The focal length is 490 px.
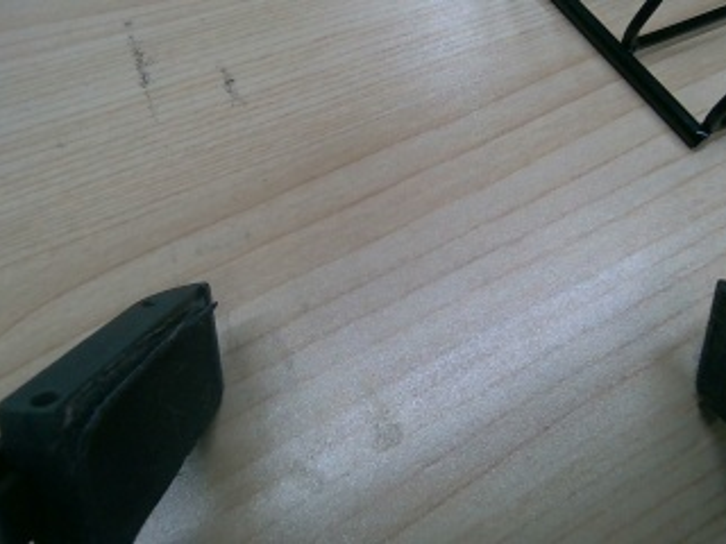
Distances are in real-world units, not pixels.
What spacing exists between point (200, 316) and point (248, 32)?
0.103 meters

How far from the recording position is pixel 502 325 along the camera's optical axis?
0.102 meters

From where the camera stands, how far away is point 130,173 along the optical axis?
12.9 centimetres

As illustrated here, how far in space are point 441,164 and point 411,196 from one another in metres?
0.012

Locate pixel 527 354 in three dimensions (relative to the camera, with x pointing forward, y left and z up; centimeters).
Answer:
(9.9, -3.4, -1.7)

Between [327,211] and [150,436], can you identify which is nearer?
[150,436]

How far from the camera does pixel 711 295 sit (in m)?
0.100

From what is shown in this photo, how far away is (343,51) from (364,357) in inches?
3.54

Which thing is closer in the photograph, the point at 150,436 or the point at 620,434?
the point at 150,436

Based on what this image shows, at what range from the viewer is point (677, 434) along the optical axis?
0.293 feet

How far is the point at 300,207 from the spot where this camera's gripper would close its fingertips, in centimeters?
4.2

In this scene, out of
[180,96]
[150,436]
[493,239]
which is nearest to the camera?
[150,436]

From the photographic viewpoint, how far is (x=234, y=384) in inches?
4.06

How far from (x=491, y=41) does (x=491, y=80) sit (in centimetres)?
1.5

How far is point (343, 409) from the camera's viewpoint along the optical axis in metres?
0.098

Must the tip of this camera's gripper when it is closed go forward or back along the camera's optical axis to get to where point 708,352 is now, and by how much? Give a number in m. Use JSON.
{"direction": "back", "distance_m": 0.033}

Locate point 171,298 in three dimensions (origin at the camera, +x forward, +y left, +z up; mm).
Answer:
(82, 31, -4)

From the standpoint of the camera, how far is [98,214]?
0.408 feet

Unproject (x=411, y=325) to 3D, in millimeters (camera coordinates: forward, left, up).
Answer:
(105, -11, -11)

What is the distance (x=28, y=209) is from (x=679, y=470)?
15.5 centimetres

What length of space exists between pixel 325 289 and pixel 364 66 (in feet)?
0.223

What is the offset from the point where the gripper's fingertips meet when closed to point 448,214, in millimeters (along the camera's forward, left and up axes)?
(3, -1, 21)

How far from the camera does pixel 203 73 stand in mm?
142

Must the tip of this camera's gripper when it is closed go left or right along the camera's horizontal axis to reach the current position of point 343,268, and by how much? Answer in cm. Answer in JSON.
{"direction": "left", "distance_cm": 2.4}

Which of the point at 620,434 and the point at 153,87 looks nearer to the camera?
the point at 620,434

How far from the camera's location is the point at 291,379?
102mm

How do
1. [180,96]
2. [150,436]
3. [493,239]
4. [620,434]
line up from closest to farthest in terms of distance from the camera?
[150,436]
[620,434]
[493,239]
[180,96]
